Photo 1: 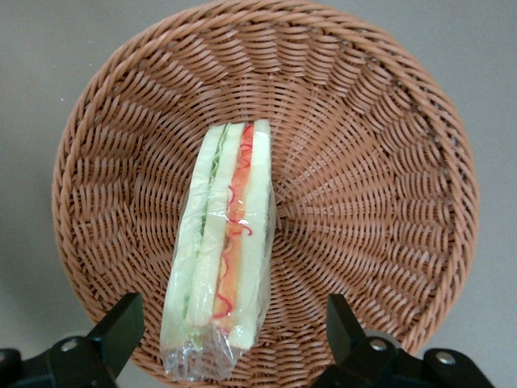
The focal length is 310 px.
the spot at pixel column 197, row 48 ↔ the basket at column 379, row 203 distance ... 17.4 centimetres
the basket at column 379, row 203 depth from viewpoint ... 24.5 centimetres
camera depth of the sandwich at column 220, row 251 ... 17.0 centimetres
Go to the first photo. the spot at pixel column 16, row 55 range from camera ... 25.5 centimetres
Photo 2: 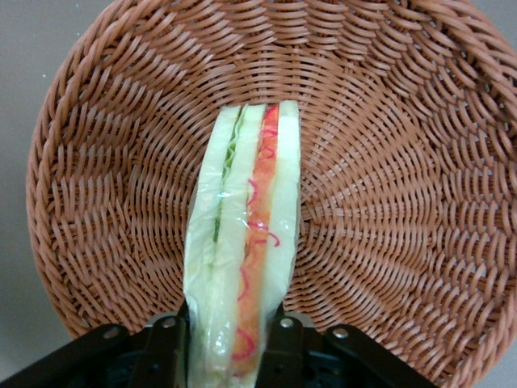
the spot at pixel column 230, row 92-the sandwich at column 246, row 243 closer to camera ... The sandwich at column 246, row 243
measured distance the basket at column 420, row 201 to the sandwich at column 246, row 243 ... 13.1 centimetres
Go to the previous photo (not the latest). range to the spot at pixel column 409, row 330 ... 22.2 centimetres
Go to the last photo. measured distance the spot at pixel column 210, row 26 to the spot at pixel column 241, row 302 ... 15.0 centimetres
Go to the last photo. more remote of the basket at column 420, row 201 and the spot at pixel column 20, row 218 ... The spot at pixel column 20, row 218
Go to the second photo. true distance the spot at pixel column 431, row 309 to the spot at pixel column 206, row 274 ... 16.3 centimetres
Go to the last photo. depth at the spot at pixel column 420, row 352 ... 20.0 centimetres
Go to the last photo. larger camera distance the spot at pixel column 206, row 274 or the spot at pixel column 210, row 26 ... The spot at pixel column 210, row 26
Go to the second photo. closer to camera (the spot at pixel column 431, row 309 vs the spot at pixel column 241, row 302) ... The spot at pixel column 241, row 302
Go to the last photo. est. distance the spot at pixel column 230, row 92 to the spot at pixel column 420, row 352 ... 20.7 centimetres
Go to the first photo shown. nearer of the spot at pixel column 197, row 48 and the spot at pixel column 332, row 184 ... The spot at pixel column 197, row 48
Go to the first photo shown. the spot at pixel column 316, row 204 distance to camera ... 24.8 centimetres
